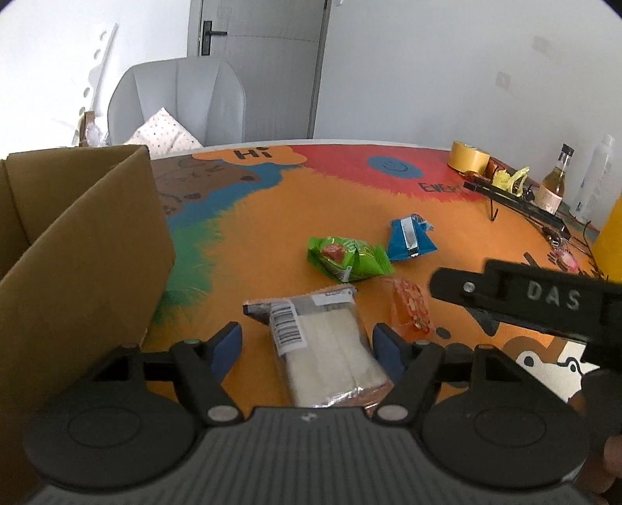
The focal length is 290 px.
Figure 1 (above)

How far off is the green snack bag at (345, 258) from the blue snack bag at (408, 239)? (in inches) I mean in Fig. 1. 2.6
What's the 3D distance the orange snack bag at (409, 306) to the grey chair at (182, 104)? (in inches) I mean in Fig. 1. 37.1
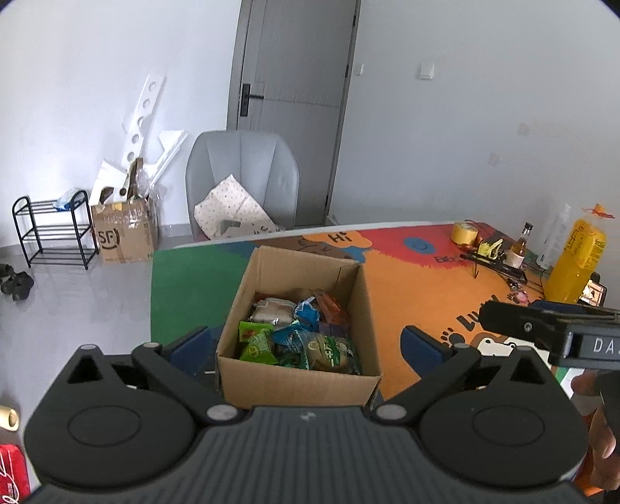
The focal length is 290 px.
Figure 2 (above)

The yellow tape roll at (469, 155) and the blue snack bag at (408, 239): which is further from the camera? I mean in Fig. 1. yellow tape roll
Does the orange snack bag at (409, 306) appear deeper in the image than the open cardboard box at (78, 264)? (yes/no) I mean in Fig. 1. Yes.
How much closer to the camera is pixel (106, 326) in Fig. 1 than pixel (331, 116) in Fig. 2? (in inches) 72.1
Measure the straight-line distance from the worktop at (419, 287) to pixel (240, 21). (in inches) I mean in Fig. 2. 72.7
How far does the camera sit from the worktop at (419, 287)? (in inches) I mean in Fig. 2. 21.1
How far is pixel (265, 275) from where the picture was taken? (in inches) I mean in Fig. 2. 16.0
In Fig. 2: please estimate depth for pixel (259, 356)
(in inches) 11.4
